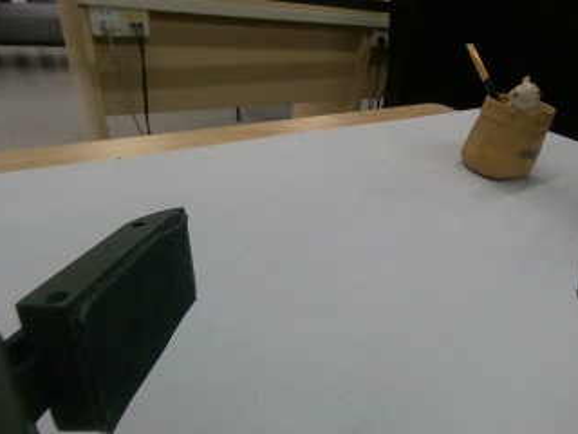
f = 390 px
If the gripper fingers can only open to 10 centimeters, is the cup narrow enough to fit between them? True or false? -> true
camera frame: the location of the paintbrush at pixel x=492, y=93 relative to the cup at pixel x=506, y=140, as left/right, up/down, forward/back distances? Report lengths in cm. Positive means right and down and forward. -> [-0.8, -5.4, 1.7]
